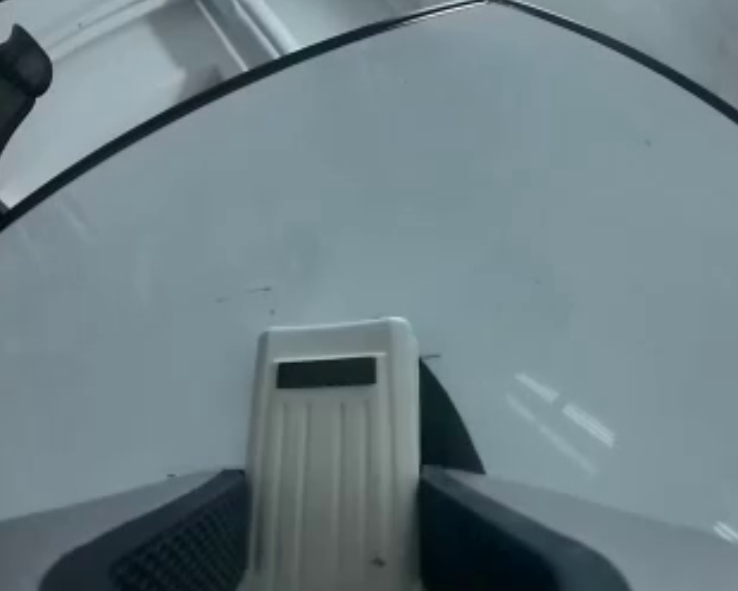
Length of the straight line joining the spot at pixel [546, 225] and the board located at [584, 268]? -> 29 mm
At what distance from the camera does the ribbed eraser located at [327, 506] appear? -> 89 mm
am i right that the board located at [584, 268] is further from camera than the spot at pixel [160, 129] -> no
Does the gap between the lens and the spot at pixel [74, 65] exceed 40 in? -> yes
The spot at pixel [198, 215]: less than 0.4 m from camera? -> yes
